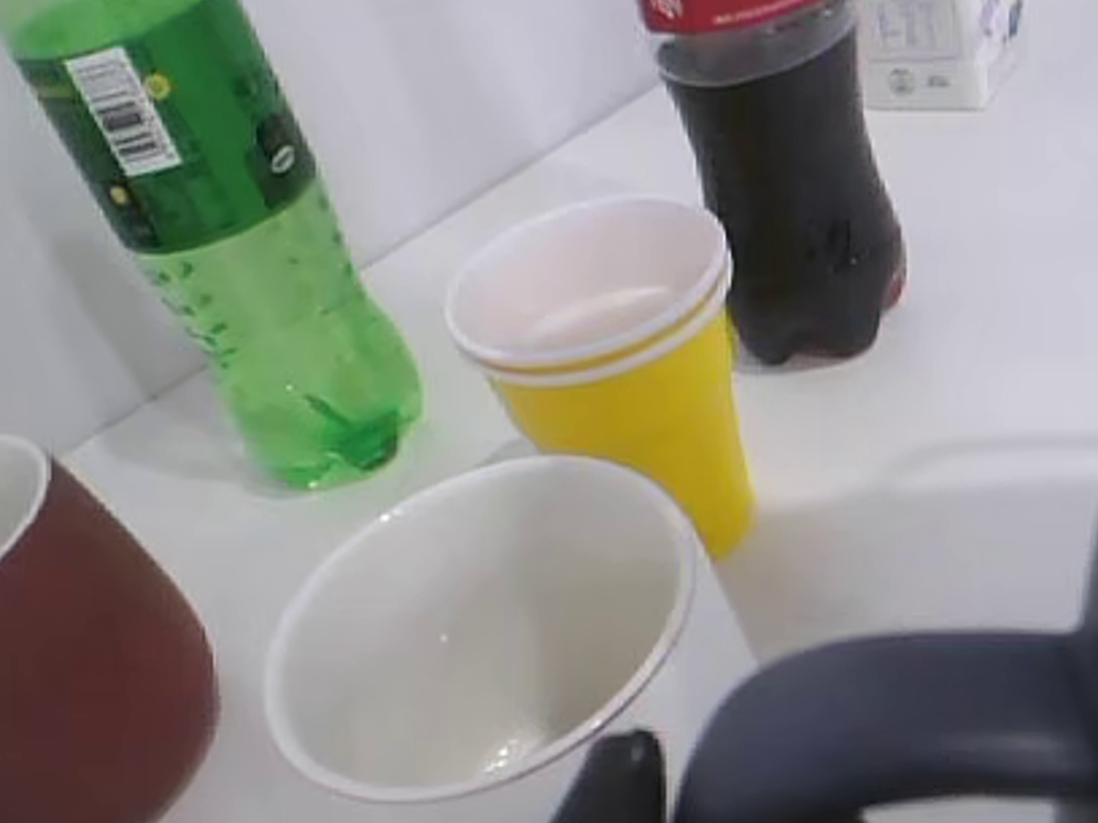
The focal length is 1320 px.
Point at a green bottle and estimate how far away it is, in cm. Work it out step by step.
Pixel: (203, 176)
Edge pixels: (101, 209), (291, 113)
Apparent size = √((291 - 101)² + (209 - 113)²) = 213 px
Real size ≈ 5.8 cm
Depth = focal length × real size / apparent size = 1320 × 5.8 / 213 = 35.9 cm
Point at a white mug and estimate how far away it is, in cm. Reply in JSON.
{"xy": [473, 648], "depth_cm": 28.0}
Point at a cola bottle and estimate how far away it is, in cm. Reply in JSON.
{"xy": [772, 122], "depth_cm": 36.2}
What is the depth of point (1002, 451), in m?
0.361
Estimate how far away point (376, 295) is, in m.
0.530
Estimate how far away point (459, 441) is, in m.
0.435
